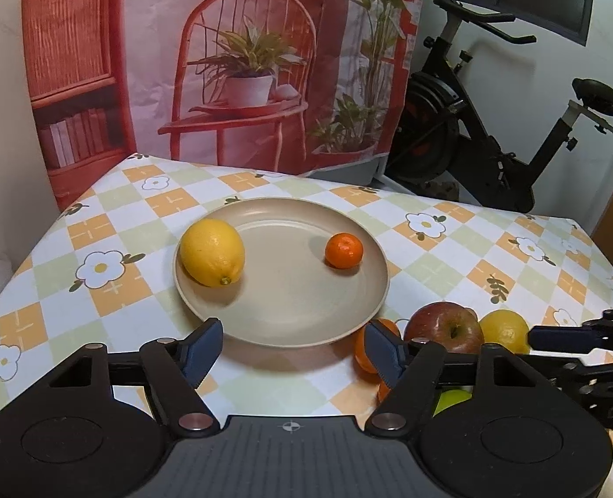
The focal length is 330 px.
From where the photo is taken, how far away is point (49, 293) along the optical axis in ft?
0.818

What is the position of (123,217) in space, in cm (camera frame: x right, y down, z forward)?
(-22.3, -3.8, 35.5)

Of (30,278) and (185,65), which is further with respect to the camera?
(185,65)

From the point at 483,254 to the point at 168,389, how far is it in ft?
1.364

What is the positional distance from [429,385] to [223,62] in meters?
0.810

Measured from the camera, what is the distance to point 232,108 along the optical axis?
0.778 m

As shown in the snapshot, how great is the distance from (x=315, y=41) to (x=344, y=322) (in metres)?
0.849

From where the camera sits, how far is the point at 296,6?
697mm

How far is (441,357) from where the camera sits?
3.57 inches

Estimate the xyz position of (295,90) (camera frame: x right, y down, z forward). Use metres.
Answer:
(-0.029, -0.459, 0.871)

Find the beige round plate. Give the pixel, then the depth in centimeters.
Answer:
(342,318), 27.6 centimeters

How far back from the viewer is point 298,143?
1.003 meters

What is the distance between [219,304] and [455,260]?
0.901 feet

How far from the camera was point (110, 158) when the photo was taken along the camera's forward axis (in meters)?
0.620

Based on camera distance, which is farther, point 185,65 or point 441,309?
point 185,65

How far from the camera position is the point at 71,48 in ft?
1.377

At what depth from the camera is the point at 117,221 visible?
1.142 feet

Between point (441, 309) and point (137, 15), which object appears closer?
point (441, 309)
